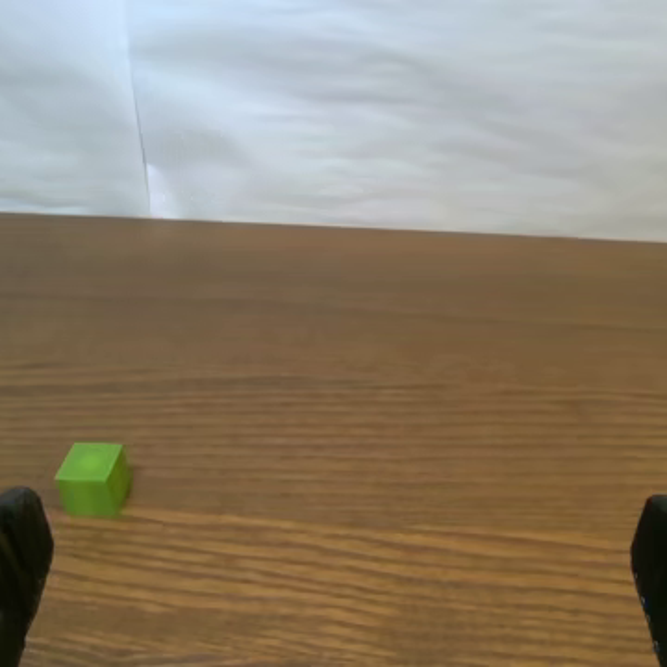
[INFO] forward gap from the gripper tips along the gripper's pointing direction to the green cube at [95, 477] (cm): 15.4
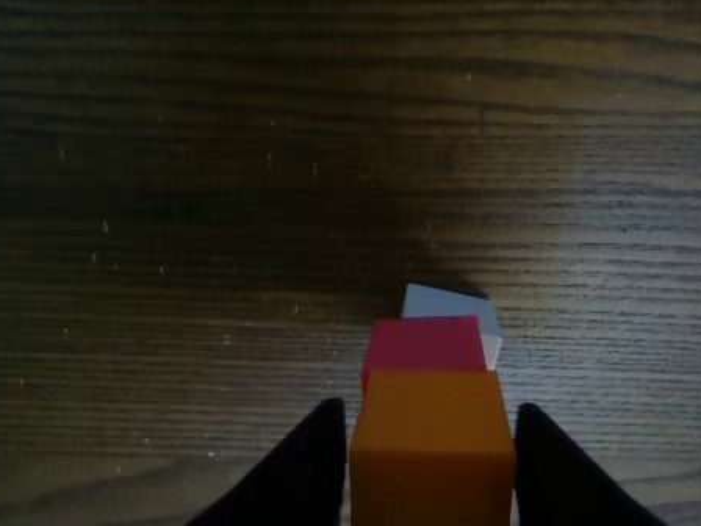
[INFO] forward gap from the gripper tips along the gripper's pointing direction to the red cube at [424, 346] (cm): 2.0
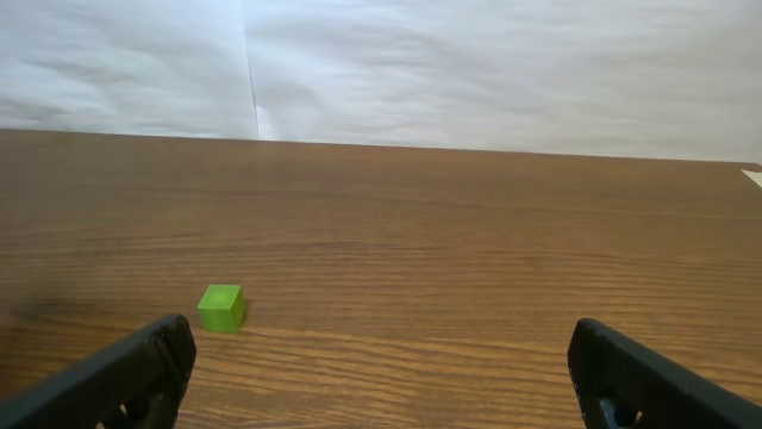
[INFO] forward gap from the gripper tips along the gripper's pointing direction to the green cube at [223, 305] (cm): 15.6
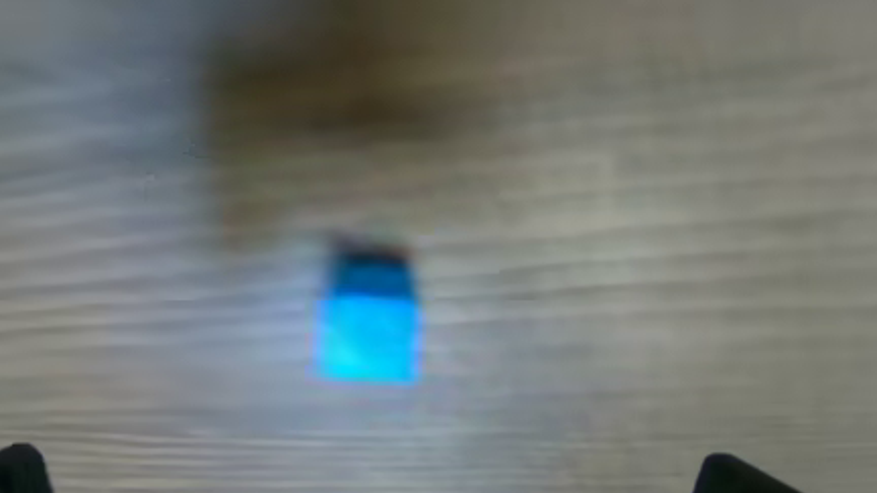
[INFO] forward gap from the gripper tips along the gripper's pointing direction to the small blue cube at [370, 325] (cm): 7.9
